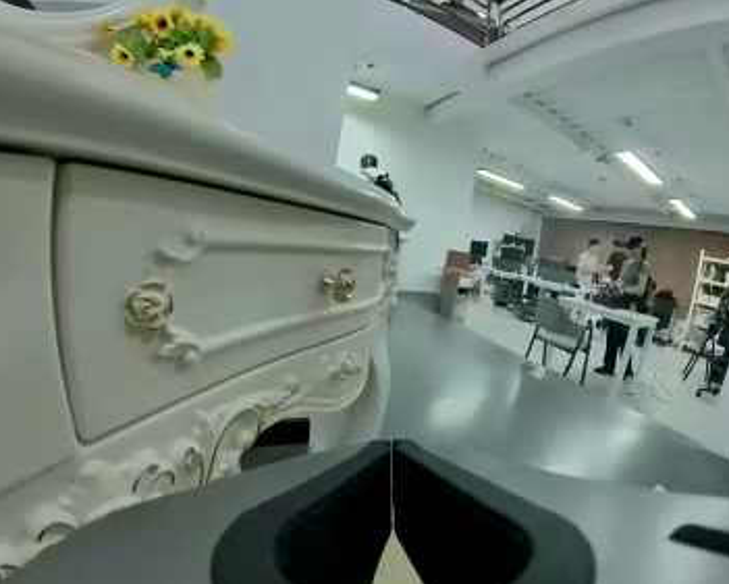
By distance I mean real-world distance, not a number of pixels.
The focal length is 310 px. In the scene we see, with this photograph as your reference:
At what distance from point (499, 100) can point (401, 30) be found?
1232 millimetres

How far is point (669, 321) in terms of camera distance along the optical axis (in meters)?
4.356

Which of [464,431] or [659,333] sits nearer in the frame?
[464,431]

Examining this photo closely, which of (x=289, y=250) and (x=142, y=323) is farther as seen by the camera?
(x=289, y=250)

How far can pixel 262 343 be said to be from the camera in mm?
218

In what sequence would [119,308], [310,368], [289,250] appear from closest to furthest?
1. [119,308]
2. [289,250]
3. [310,368]

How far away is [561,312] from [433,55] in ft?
8.263

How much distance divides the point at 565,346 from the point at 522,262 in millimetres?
3282

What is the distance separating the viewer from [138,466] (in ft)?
0.428

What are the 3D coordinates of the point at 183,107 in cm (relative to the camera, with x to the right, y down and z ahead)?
(-7.5, -7.6, 10.9)

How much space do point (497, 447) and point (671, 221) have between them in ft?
19.446

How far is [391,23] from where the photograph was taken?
86.18 inches

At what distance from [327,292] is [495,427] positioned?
128.9cm

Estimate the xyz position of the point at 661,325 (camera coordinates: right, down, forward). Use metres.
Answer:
(5.619, 0.632, 4.492)

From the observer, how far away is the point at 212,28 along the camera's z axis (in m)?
0.358

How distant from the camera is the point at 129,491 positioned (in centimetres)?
12.4

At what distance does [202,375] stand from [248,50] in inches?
29.72

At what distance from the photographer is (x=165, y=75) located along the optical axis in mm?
318

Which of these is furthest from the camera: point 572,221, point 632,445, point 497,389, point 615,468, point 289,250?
point 572,221

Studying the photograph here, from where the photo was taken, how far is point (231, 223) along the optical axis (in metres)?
0.171

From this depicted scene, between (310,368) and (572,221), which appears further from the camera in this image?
(572,221)

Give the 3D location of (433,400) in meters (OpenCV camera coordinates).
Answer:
(0.330, 0.529, 1.454)

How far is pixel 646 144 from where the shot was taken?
2884mm
